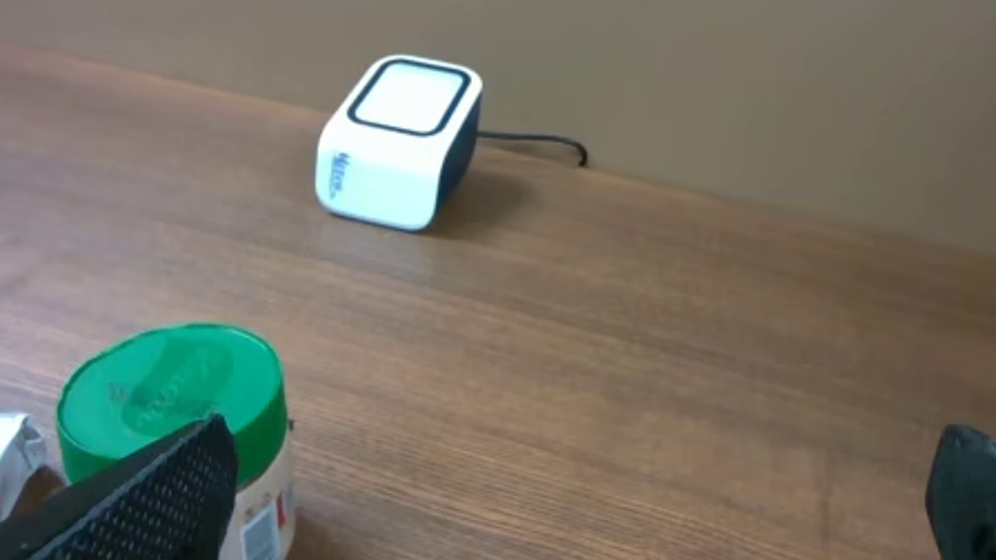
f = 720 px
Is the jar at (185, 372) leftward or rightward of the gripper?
left
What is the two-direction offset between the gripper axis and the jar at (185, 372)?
left by 13.2 centimetres; down by 8.1 centimetres
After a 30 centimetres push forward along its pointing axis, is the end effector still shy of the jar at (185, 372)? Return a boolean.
false
